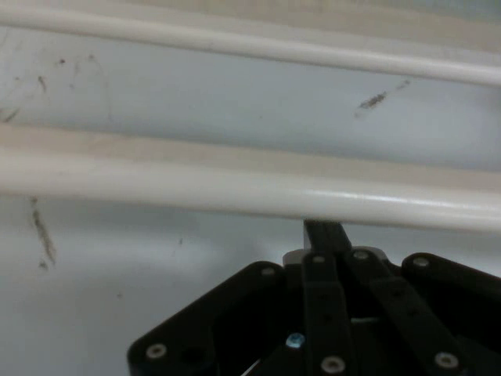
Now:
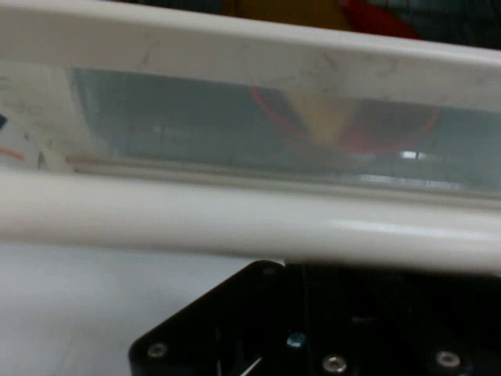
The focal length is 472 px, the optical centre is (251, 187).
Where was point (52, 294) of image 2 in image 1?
out of view
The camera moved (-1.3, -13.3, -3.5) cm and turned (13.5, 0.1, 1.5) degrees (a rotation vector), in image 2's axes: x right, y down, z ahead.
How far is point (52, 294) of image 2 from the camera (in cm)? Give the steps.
In image 1: out of view, so can't triangulate
Estimated depth ~ 34.6 cm
